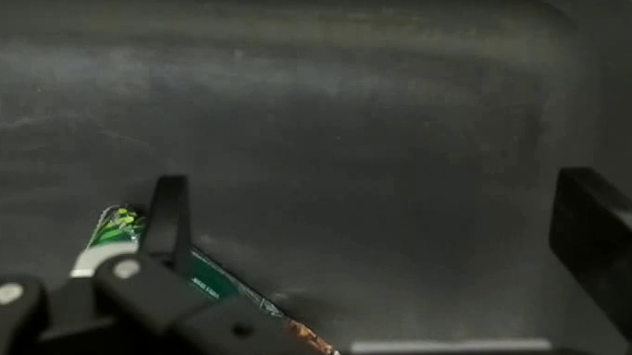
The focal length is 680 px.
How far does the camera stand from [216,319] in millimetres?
94

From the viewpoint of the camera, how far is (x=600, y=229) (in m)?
0.149

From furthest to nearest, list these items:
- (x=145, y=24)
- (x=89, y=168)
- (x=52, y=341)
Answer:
(x=89, y=168) → (x=145, y=24) → (x=52, y=341)

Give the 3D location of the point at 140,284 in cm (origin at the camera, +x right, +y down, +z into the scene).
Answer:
(-2.8, 1.7, 10.7)

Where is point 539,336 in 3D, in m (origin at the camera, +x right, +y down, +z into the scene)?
(0.108, 0.077, 0.352)

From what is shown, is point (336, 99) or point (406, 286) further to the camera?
point (406, 286)

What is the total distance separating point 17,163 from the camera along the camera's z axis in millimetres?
334

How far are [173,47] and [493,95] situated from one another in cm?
14.9

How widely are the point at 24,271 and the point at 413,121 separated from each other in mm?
219

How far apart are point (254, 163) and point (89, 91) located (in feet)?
0.290

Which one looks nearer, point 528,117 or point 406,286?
point 528,117

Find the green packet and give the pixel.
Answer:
[213,278]

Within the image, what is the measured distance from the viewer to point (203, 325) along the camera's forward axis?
0.093 meters

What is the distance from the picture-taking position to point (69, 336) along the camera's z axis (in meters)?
0.103

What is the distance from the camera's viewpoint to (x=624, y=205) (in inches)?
5.76

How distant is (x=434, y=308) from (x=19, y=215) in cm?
21.9

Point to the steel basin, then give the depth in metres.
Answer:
[368, 148], 0.326 metres

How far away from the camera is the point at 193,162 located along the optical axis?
33.2cm

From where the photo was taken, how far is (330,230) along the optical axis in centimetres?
34.2
